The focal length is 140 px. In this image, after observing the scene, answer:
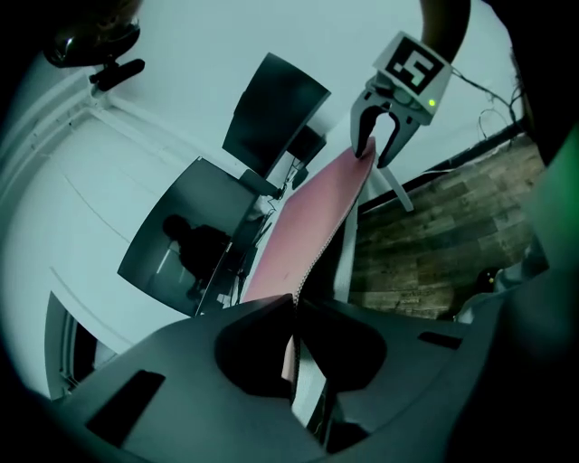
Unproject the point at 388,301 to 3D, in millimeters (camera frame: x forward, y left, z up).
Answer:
(663, -575, -428)

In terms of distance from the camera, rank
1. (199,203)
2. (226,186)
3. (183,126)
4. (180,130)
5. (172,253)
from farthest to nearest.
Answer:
(183,126) > (180,130) > (226,186) > (199,203) > (172,253)

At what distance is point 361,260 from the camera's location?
982 millimetres

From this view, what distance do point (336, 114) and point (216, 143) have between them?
82.8 cm

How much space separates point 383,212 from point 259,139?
106.8 cm

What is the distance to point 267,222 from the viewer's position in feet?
2.211

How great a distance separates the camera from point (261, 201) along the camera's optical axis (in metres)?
0.671

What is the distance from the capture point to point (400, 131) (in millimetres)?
141

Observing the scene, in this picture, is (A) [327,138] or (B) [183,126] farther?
(B) [183,126]

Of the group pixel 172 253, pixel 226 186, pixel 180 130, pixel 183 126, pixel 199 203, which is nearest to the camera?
pixel 172 253

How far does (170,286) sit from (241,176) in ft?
2.153

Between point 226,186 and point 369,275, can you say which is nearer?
point 226,186

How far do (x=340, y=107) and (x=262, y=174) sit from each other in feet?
1.845

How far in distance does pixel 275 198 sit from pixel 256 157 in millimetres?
248

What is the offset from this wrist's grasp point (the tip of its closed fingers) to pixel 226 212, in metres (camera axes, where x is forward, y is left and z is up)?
(0.449, 0.293, 0.132)

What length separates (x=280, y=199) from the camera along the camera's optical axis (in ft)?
2.357

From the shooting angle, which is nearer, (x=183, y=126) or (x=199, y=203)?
(x=199, y=203)

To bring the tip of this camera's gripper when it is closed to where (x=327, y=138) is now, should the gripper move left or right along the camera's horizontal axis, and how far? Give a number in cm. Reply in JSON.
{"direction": "right", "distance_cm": 15.9}

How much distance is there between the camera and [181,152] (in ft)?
2.320

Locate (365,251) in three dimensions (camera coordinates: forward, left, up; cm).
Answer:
(98.8, -57.7, -17.1)

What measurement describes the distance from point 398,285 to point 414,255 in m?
0.208

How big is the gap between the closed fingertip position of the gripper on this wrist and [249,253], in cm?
47.7

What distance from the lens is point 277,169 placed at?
902 millimetres

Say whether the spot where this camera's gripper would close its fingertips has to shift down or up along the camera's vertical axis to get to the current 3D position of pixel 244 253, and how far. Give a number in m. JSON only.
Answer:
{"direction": "down", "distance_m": 0.055}

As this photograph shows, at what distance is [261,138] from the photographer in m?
0.592

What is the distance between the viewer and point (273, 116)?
50.3 cm

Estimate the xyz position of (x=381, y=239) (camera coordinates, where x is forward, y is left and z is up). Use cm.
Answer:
(92.6, -67.3, -6.9)
